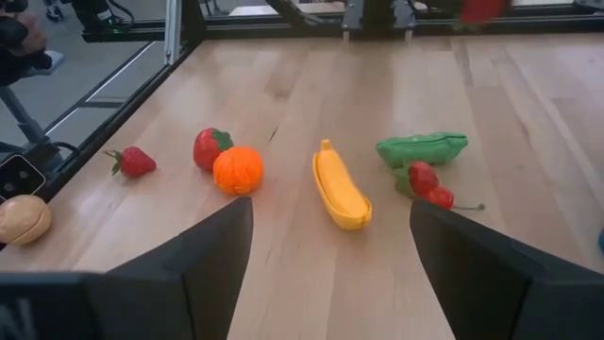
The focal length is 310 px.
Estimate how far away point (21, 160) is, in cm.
33.2
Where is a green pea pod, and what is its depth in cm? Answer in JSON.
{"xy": [435, 149], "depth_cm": 31.0}
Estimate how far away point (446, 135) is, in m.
0.315
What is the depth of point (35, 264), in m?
0.288
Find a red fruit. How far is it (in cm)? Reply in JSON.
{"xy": [135, 163], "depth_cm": 35.0}
